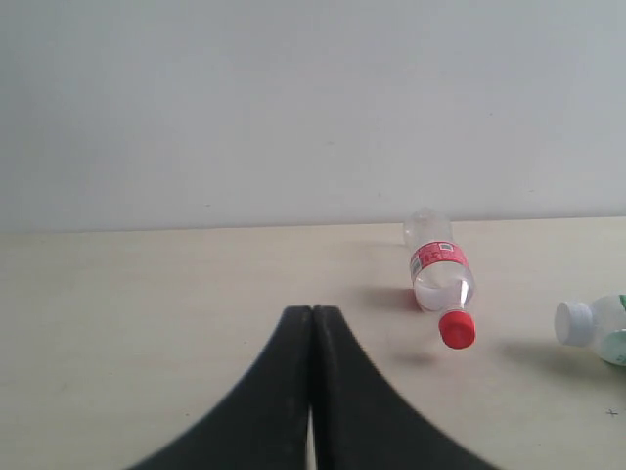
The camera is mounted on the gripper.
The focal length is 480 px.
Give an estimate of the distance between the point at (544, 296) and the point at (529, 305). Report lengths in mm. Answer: About 31 mm.
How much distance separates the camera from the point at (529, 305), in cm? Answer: About 53.1 cm.
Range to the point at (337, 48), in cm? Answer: About 61.1 cm.
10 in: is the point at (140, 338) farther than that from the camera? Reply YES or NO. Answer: YES.
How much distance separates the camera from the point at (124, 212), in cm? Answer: About 68.6 cm.
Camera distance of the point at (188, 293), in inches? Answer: About 21.3 in.
